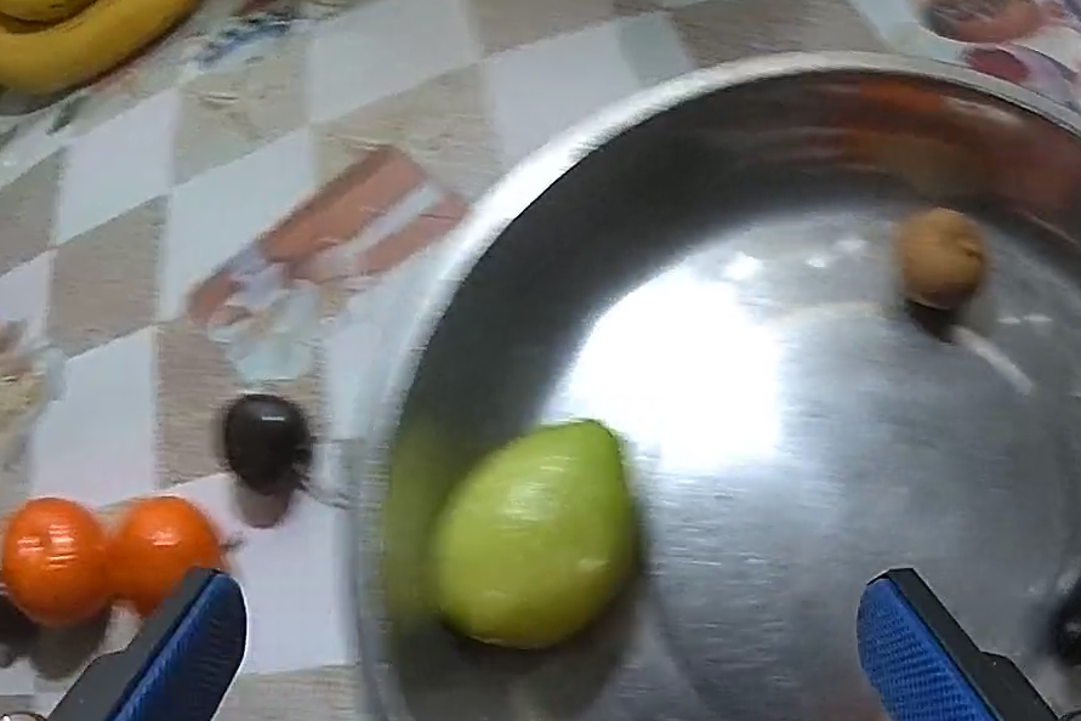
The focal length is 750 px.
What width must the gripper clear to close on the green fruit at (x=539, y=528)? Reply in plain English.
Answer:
To grasp the green fruit at (x=539, y=528), the gripper must open about 0.042 m.
